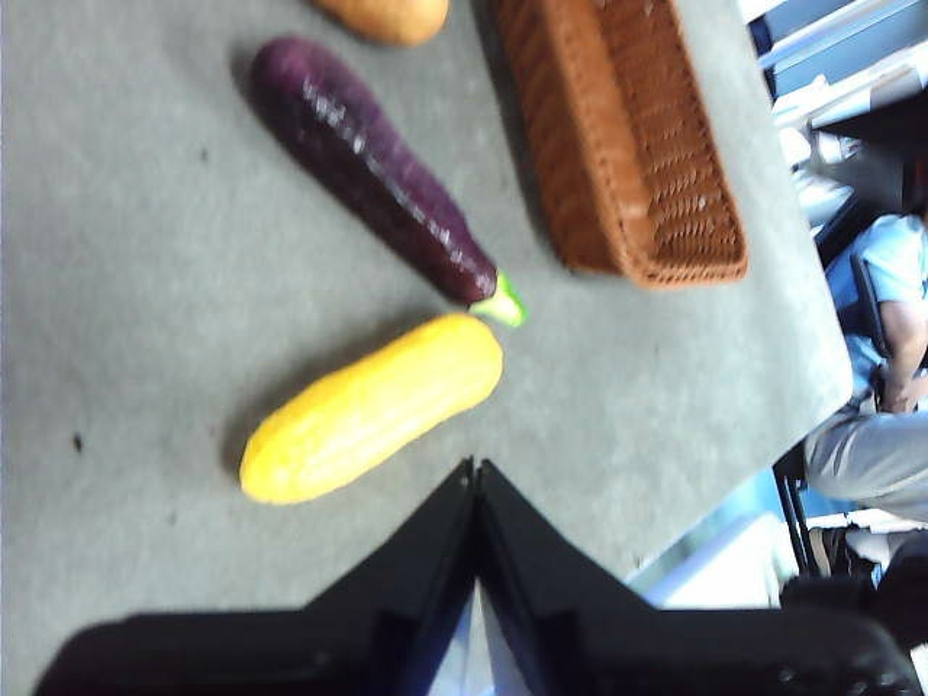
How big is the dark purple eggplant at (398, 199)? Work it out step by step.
Actual size ~ 17.7 cm
Edge pixels: (264, 46), (506, 322)
Size in the image = sqrt((506 - 264)**2 + (322 - 46)**2) = 367 px
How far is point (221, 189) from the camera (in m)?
0.263
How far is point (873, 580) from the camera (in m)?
0.504
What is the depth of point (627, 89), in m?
0.514
